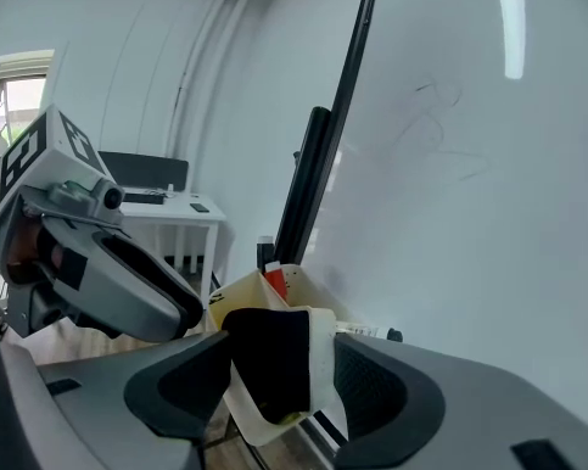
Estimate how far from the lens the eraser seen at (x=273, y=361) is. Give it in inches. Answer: About 3.6 in.
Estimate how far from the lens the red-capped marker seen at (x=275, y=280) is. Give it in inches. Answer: About 6.2 in.
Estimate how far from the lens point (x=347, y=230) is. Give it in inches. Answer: About 6.2 in.
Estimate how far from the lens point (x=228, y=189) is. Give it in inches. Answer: About 50.0 in.
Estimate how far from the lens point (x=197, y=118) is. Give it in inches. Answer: About 48.6 in.
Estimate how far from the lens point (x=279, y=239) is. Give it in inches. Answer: About 8.3 in.
